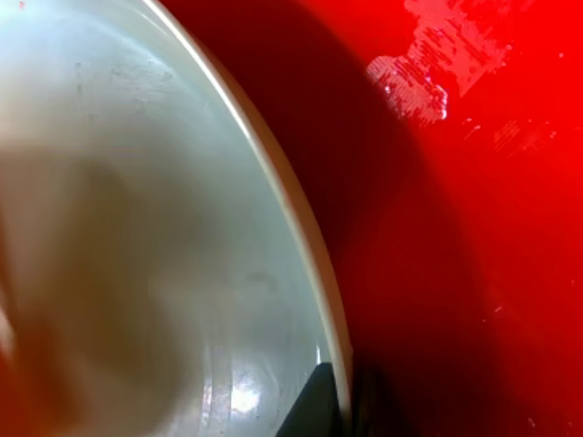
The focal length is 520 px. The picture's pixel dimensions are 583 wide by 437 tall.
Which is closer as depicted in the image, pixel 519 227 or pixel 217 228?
pixel 519 227

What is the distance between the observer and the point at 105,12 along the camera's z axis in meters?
0.106

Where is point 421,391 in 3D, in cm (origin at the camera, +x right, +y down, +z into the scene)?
(2.3, 3.1, 9.2)

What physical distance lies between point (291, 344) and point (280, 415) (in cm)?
1.6

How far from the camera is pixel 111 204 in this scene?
0.116 m

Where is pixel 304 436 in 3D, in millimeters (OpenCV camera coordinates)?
(2, 27, 67)

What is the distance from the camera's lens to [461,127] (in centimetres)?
8.1

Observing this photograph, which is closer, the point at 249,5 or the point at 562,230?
the point at 562,230

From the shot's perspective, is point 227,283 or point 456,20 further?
point 227,283

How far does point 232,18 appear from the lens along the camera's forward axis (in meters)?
0.101

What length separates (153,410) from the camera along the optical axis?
123 millimetres

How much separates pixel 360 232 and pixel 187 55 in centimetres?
4.6

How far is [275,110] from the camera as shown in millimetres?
99

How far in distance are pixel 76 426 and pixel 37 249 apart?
0.043 m

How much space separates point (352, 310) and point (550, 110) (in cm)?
4.9

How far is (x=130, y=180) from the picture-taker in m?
0.112

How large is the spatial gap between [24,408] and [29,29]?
0.087 m

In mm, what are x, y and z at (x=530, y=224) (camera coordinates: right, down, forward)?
(37, 1, 77)

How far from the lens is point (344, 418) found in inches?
3.24

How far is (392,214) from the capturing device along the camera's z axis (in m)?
0.090

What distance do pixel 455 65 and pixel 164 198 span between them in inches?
2.45
